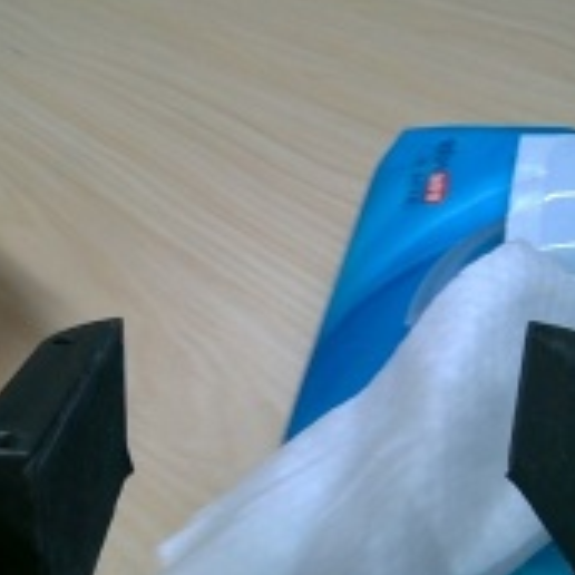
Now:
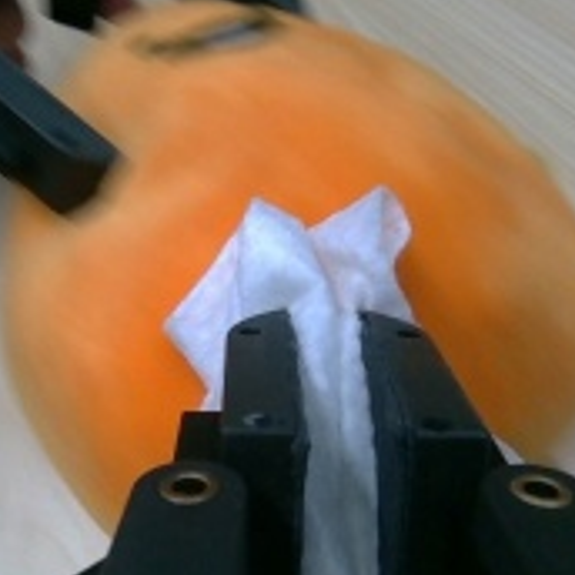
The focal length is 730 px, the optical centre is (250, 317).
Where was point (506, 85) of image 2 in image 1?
[17, 156]
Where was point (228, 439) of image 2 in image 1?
on the gripper
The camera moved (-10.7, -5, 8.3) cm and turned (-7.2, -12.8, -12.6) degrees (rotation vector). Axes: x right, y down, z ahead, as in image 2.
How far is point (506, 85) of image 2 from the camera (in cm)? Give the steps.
In image 1: (17, 156)
Lens distortion: small
Corrected for the turn = (17, 156) rotated by (7.2, 12.8, 12.6) degrees = (231, 36)
Shift in x = 231 - 506 = -275 px
Pixels from centre = 231 - 250 = -19 px
Depth = (focal length * move right - pixels from centre * move ahead) / shift = (730 * (-10.7) - (-19) * 8.3) / (-275) = (-7811 - (-157.7)) / (-275) = -7653.3 / (-275) = 27.8 cm
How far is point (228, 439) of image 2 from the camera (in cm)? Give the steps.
In image 1: it moves with the camera, so can't triangulate
Depth: about 7.3 cm
